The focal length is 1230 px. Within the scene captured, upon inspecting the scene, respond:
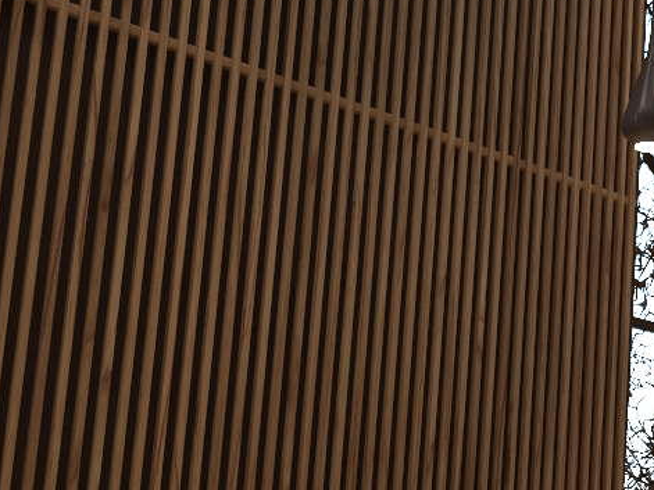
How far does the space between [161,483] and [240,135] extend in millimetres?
1440

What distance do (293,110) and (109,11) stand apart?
86cm

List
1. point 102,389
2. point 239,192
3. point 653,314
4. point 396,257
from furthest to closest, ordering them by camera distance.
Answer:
point 653,314, point 396,257, point 239,192, point 102,389

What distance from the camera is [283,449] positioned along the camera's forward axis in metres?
4.91

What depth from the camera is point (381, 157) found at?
5.42 meters

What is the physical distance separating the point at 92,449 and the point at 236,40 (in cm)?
174

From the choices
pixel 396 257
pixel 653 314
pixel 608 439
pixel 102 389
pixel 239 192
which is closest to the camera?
pixel 102 389

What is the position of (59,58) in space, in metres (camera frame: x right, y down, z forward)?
(-0.96, -0.66, 4.69)

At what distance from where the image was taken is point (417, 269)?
17.8 ft

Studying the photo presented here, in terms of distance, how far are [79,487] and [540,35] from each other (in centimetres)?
320

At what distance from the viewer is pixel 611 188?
6.18 meters

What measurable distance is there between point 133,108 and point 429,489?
1.99 m

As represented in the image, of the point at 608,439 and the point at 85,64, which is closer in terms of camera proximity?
the point at 85,64

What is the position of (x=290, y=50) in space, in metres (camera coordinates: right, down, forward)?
(-0.14, -0.79, 5.25)

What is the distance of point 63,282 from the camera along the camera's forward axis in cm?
459

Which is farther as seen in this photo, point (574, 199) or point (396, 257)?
point (574, 199)

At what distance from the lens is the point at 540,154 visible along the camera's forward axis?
19.5 feet

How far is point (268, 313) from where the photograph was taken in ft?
16.3

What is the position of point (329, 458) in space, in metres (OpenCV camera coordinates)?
(0.01, 0.88, 5.06)

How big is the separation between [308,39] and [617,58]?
1.88m

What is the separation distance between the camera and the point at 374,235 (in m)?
5.32

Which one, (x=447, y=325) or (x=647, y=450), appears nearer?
(x=447, y=325)

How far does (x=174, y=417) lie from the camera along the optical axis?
4724 mm
